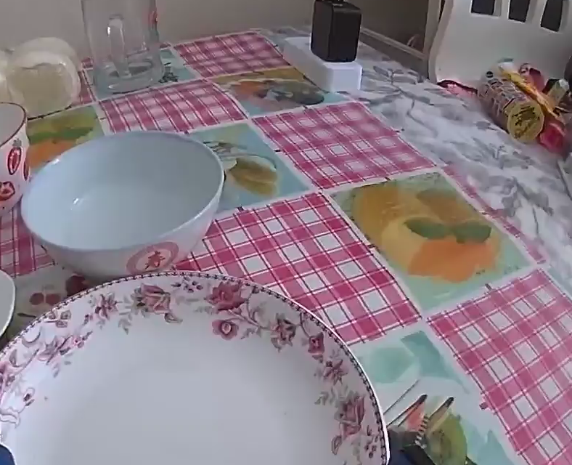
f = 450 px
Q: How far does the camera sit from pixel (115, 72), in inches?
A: around 17.8 inches
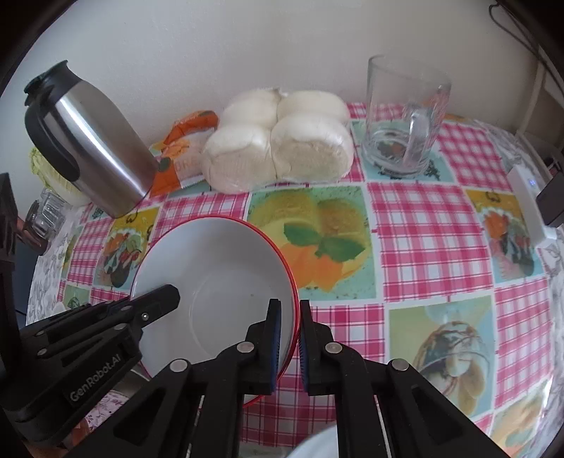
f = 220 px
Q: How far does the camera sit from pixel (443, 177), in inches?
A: around 7.6 inches
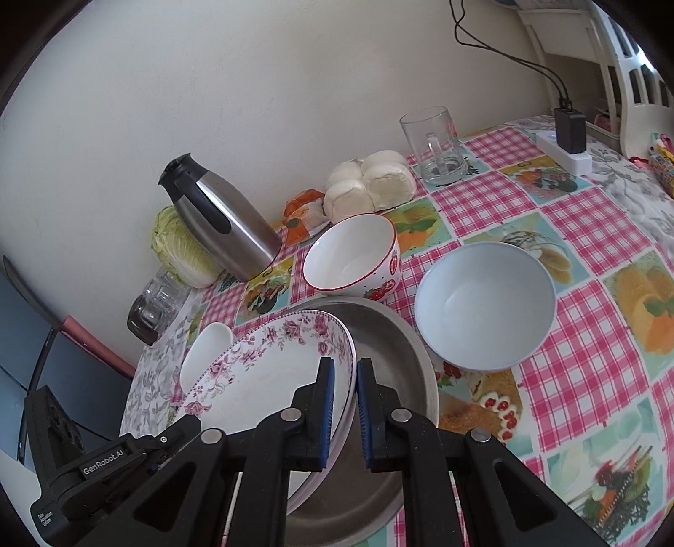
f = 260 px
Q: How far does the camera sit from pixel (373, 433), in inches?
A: around 2.8 inches
